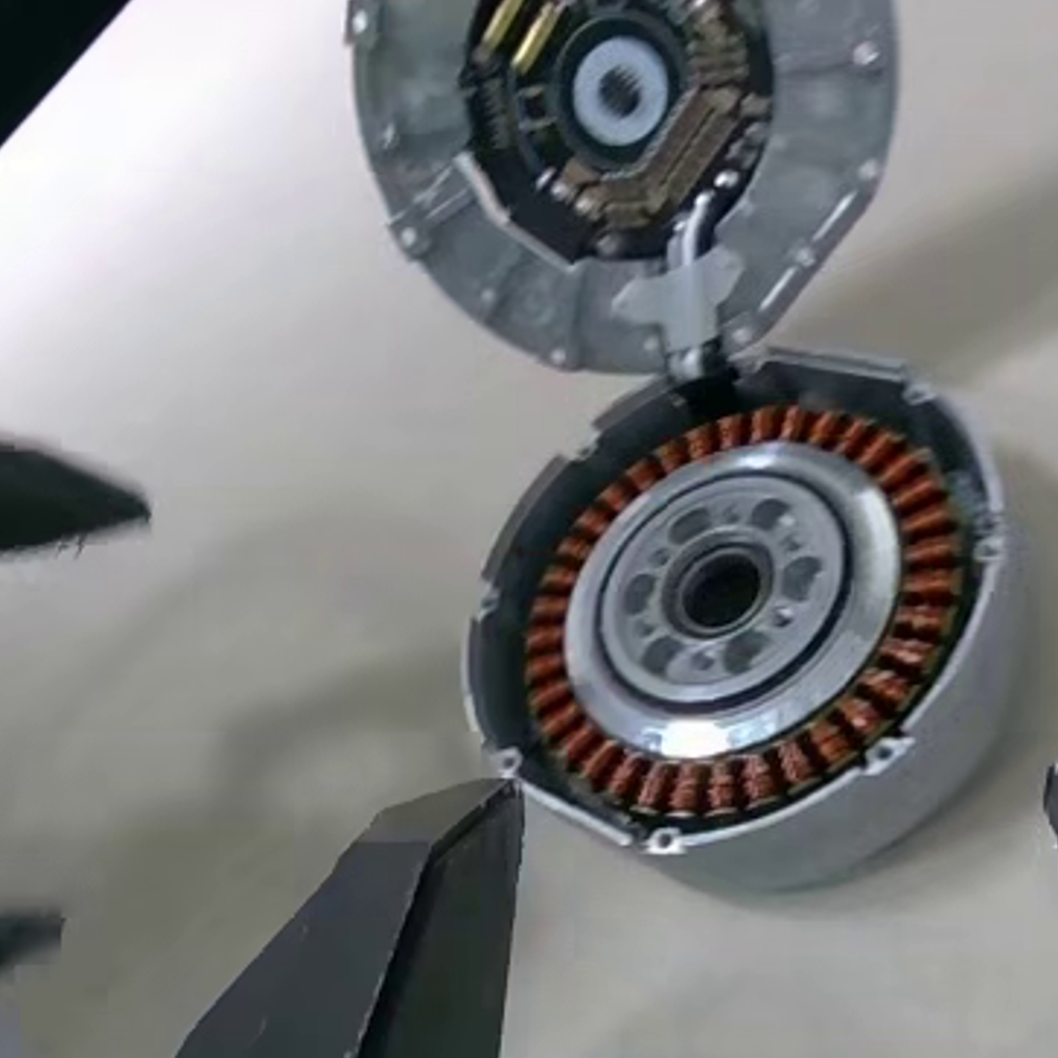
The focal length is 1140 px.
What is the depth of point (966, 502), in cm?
17.1
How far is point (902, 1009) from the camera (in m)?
0.160
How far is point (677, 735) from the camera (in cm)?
17.2
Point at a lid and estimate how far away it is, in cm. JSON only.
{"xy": [619, 167], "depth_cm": 19.1}
